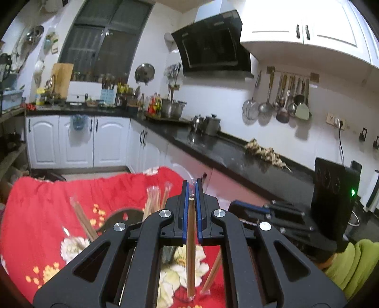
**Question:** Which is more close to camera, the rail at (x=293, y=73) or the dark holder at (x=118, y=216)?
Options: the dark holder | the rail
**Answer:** the dark holder

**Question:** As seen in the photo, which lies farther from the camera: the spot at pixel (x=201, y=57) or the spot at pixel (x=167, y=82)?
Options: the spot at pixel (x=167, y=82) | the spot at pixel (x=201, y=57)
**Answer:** the spot at pixel (x=167, y=82)

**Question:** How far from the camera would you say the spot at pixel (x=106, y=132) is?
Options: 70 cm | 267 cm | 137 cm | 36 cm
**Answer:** 137 cm

